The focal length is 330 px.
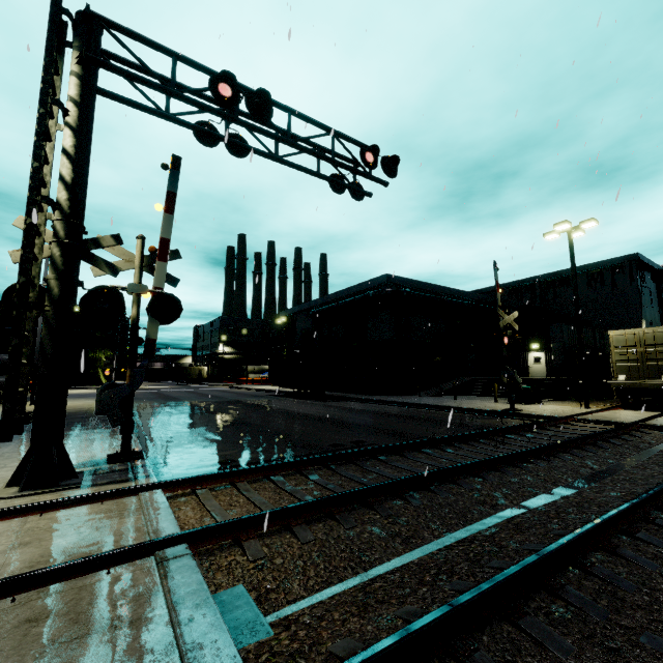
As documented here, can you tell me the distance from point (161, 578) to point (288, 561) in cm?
127

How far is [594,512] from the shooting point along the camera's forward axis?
483 centimetres

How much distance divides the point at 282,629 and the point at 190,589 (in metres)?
0.85

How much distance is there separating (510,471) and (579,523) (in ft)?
7.67

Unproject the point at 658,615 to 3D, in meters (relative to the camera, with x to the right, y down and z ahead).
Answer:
(2.71, 2.36, 2.75)

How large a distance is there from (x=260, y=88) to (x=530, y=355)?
3416 centimetres

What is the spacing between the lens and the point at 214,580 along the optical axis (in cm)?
329

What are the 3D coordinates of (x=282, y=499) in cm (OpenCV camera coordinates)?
(-80, 273, 537)

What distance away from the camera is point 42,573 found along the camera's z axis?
2.93 m

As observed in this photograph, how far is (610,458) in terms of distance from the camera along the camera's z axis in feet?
26.9

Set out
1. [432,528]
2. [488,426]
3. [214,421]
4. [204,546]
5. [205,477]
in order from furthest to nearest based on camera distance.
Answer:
[214,421], [488,426], [205,477], [432,528], [204,546]

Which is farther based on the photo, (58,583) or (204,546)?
(204,546)

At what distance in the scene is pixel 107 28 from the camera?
254 inches

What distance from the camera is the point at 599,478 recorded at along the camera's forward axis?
6750 millimetres

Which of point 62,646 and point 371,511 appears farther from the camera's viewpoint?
point 371,511

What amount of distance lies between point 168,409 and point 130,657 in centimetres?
2012

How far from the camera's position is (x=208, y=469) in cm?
745

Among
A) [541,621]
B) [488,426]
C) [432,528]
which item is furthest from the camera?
[488,426]

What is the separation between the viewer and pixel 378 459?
7.72 metres

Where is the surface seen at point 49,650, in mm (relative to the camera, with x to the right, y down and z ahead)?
(-1924, 2171, 2260)

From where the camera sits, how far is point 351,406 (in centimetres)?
2166

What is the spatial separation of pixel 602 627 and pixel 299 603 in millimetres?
2485

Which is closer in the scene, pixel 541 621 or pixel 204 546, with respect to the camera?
pixel 541 621
